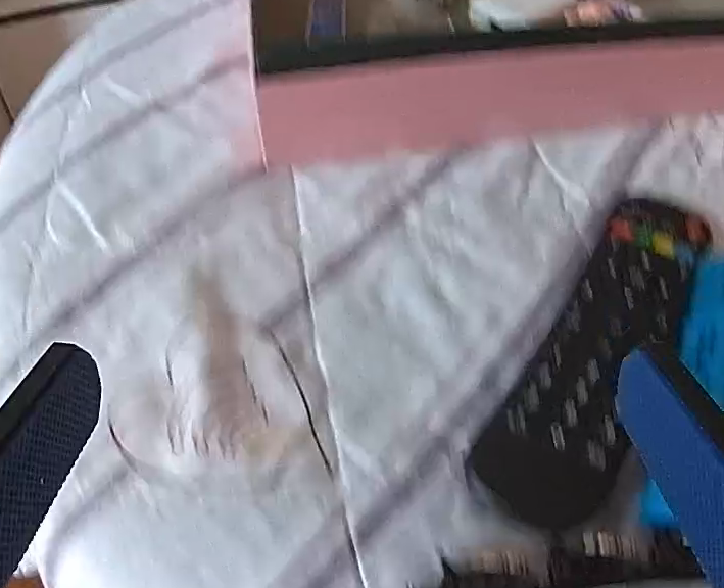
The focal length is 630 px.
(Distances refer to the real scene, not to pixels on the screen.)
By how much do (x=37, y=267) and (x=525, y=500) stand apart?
193mm

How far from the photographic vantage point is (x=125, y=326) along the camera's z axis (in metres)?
0.210

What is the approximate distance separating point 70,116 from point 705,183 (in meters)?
0.306

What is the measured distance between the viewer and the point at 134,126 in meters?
0.273

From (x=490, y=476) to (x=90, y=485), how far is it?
0.120 meters

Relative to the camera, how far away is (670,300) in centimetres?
20.4

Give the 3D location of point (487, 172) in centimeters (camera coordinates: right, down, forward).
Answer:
(5.3, -5.0, 25.8)

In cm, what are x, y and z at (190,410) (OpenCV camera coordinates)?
(-5.3, 3.8, 19.2)

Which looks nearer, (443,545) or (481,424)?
(443,545)

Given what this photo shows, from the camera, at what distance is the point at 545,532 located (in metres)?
0.163

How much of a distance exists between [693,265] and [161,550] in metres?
0.204

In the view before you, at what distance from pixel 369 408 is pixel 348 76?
124mm

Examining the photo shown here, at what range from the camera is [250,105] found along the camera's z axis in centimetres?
28.4

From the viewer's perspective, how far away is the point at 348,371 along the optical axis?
203 millimetres

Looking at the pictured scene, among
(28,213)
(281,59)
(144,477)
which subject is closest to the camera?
(144,477)

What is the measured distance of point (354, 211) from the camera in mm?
245

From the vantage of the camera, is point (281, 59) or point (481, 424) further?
point (281, 59)

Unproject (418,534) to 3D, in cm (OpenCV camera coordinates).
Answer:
(1.6, 6.9, 17.1)

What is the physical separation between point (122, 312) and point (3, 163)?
12.6 cm

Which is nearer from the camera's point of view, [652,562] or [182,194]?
[652,562]

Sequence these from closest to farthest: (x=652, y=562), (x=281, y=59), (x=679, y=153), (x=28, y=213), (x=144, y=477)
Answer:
(x=652, y=562) → (x=144, y=477) → (x=281, y=59) → (x=28, y=213) → (x=679, y=153)

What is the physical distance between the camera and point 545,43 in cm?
23.4

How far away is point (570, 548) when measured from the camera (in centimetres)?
15.8
